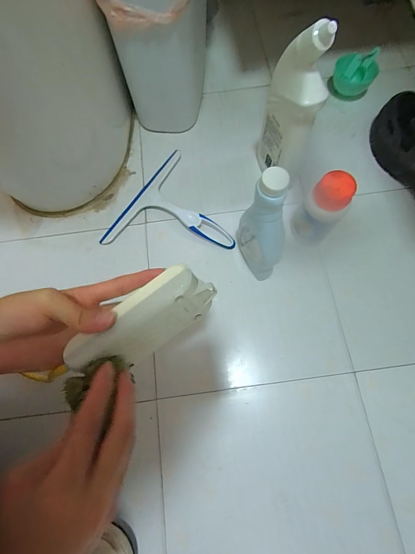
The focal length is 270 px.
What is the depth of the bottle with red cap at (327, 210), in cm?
42.0
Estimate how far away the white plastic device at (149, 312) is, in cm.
24.5
